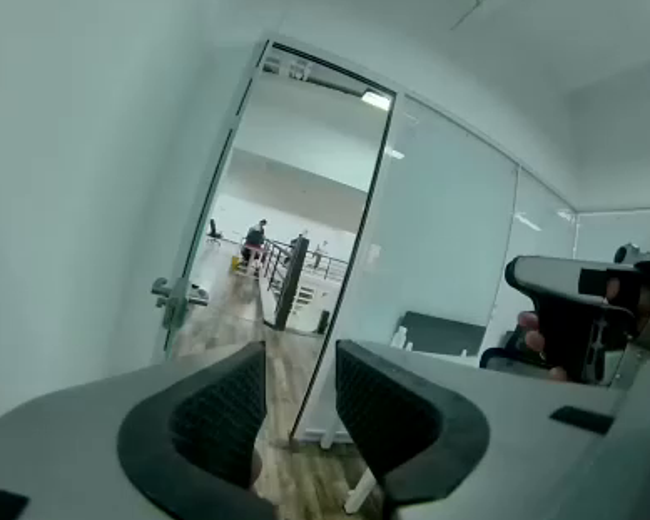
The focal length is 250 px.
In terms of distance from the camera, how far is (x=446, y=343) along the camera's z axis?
1.624 m

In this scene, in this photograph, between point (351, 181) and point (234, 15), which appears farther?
point (351, 181)

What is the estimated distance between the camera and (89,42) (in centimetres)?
29.4

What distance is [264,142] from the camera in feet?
9.077

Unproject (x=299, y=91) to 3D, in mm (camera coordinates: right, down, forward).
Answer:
(-287, -2150, 2761)

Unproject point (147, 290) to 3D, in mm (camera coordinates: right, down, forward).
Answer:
(-875, 175, 1089)

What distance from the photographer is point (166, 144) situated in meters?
0.956

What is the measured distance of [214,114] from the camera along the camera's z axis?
3.477 feet

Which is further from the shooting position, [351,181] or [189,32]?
[351,181]

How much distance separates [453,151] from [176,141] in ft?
5.538

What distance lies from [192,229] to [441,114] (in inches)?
66.31

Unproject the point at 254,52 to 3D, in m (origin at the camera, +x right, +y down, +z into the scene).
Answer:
(-0.366, -1.126, 1.059)

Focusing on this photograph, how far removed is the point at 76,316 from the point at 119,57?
2.870 ft

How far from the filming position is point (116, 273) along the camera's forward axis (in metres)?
0.890

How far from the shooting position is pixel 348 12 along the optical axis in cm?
115.6

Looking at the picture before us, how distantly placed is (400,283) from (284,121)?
2438 mm

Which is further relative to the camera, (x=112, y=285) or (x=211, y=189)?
(x=211, y=189)

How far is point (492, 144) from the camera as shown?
1.583m

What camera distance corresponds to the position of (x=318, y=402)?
4.849 ft

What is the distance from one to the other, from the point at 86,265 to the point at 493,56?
296.8 cm

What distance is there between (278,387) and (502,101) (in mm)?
2980

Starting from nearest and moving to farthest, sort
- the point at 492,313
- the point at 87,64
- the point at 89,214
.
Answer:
the point at 87,64 → the point at 89,214 → the point at 492,313

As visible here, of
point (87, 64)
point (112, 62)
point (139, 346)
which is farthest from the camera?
point (139, 346)
